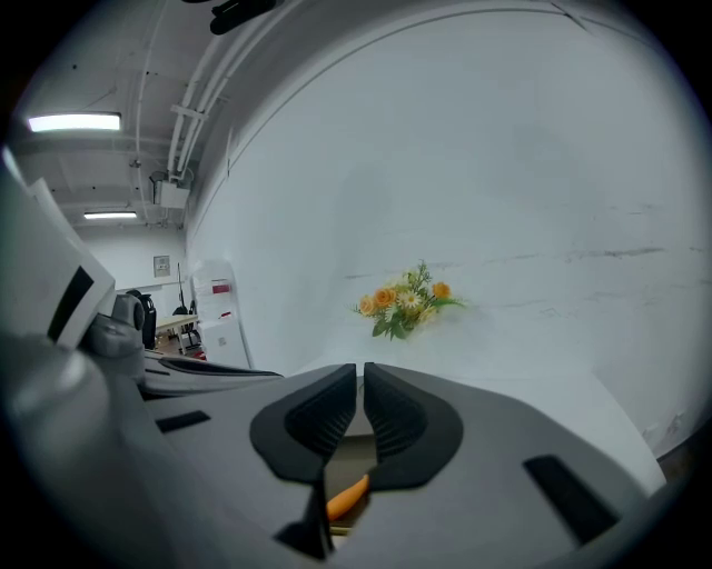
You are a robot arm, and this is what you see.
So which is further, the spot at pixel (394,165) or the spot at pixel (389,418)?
The spot at pixel (394,165).

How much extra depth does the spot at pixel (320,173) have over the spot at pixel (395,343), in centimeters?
7.6 cm.

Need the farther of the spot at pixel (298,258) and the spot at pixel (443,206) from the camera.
The spot at pixel (298,258).

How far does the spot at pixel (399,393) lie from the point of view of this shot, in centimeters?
7.2 cm.

